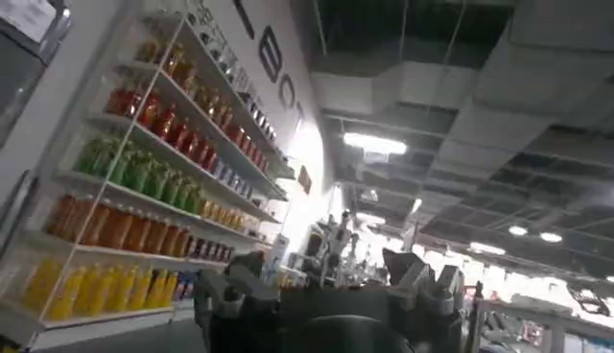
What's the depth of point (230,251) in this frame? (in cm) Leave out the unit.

281

